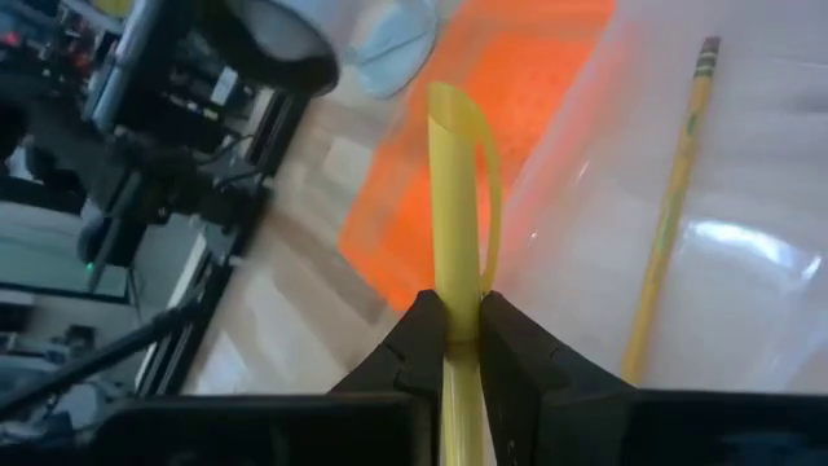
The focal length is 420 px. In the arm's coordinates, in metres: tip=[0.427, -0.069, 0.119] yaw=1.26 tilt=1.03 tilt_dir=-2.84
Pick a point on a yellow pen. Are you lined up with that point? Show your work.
Yellow pen: at (452, 259)
Going straight down, the gripper lands at: (629, 358)
Error right in the picture ≈ 0.008 m (measured parallel to the ground, though from here the point appears left of the landing spot)
Error up in the picture ≈ 0.009 m
Picture right, in the arm's axes = (cos(yaw), sin(yaw)) = (cos(1.26), sin(1.26)) = (0.306, 0.952)
Picture up, in the arm's axes = (-sin(yaw), cos(yaw)) = (-0.952, 0.306)
Move = error right × picture right + error up × picture up = 0.008 × (0.306, 0.952) + 0.009 × (-0.952, 0.306) = (-0.006, 0.010) m
Target = tip + move = (0.427, -0.069) + (-0.006, 0.010) = (0.421, -0.059) m
Distance to move = √((-0.006)² + 0.010²) = 0.012 m
Lined up (within 0.02 m)? 0.012 < 0.02, so yes
